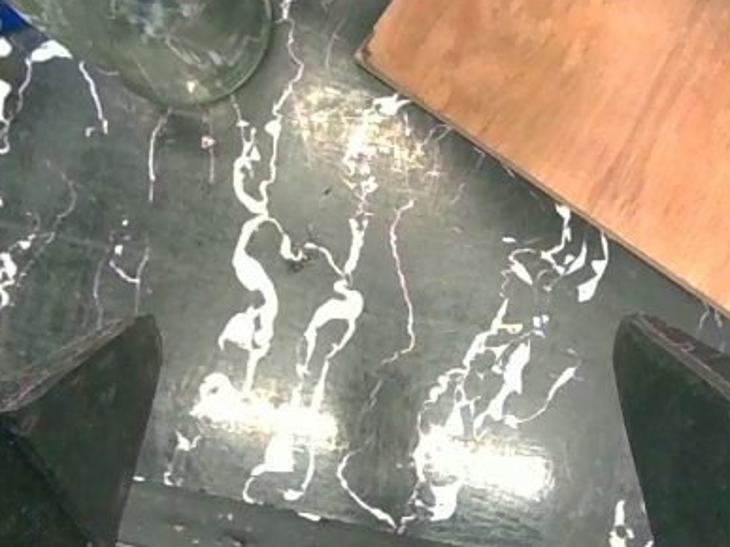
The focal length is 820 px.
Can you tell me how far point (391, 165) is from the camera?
1.282 feet

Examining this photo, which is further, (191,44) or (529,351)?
(529,351)

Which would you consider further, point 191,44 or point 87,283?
point 87,283

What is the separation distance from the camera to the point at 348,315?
0.393 meters

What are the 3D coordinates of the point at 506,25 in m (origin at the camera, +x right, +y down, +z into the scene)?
(0.067, -0.116, 0.376)

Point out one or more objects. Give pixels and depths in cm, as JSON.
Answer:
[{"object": "wooden board", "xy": [689, 27], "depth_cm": 37.5}]

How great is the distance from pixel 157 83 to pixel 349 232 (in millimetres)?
115

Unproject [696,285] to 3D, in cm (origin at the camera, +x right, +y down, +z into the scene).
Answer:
(15.6, 0.6, 37.8)

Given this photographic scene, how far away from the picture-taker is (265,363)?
394mm

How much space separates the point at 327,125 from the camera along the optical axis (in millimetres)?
390

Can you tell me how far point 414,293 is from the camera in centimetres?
39.3

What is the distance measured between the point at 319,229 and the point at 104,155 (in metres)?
0.108

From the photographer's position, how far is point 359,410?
0.394 meters

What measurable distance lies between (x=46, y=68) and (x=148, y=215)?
0.086 meters

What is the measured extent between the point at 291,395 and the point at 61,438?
290 millimetres

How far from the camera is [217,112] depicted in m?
0.390

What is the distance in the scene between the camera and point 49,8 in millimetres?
241

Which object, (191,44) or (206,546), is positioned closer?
(191,44)
